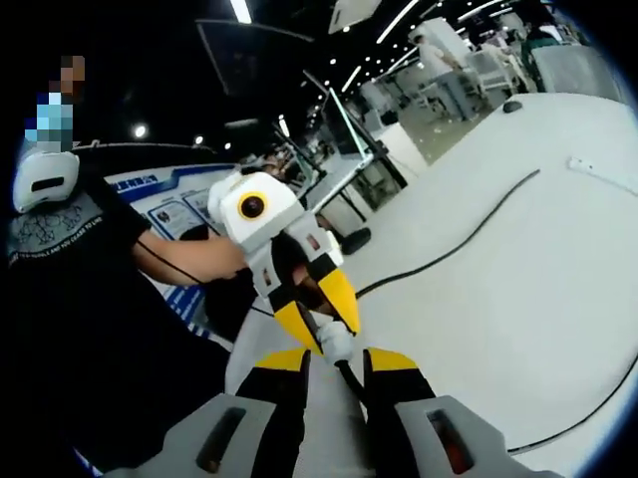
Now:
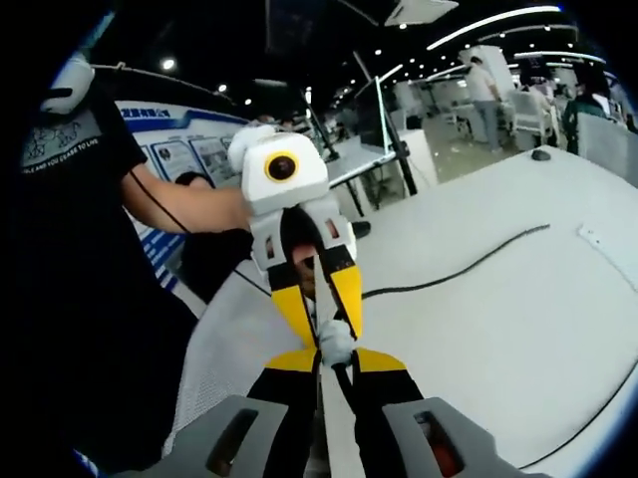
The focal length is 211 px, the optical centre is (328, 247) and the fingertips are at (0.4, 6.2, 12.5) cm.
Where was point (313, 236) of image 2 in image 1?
[299, 254]
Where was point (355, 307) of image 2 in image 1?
[347, 305]
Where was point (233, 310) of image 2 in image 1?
[256, 341]
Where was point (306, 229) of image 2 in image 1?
[293, 250]
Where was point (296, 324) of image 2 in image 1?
[301, 335]
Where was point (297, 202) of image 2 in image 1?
[280, 229]
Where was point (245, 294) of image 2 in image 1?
[264, 325]
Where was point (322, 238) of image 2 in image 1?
[306, 253]
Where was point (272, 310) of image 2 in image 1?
[282, 329]
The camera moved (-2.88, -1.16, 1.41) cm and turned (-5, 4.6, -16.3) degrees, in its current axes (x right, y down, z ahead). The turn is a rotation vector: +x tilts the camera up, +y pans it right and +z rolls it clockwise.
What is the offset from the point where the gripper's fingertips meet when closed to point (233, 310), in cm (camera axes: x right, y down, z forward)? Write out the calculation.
Match in image 1: (256, 341)
Lens distortion: too large to triangulate
Depth ≈ 29.5 cm
Right of the camera ≈ -14.8 cm
Down from the camera ≈ 9.8 cm
From the fingertips = (right, down, depth) − fingertips = (-14.8, 9.8, 29.5) − (0.4, 6.2, 12.5) = (-15.2, 3.6, 17.0) cm
Is that point where the fingertips would close? no
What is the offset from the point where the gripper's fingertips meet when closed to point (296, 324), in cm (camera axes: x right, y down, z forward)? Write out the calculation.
Match in image 1: (301, 335)
Lens distortion: too large to triangulate
Depth ≈ 13.9 cm
Right of the camera ≈ -2.2 cm
Down from the camera ≈ 5.3 cm
From the fingertips = (right, down, depth) − fingertips = (-2.2, 5.3, 13.9) − (0.4, 6.2, 12.5) = (-2.6, -0.9, 1.4) cm
Is that point where the fingertips would close? maybe
